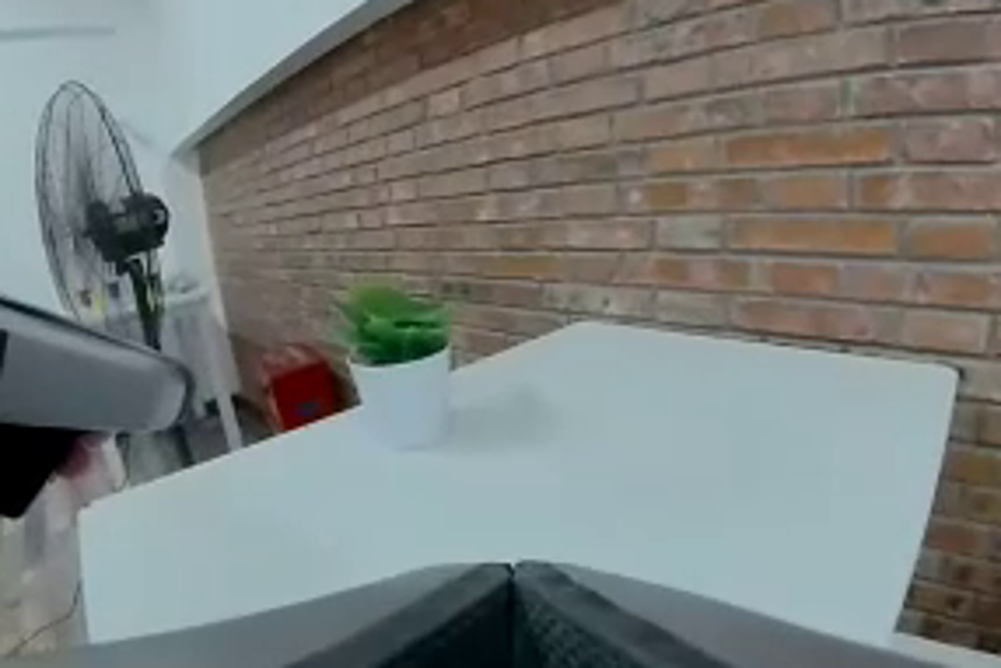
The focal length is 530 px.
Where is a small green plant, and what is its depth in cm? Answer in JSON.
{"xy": [386, 327], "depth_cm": 50.6}
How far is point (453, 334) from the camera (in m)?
1.251
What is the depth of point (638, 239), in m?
0.847
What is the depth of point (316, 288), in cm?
173.4
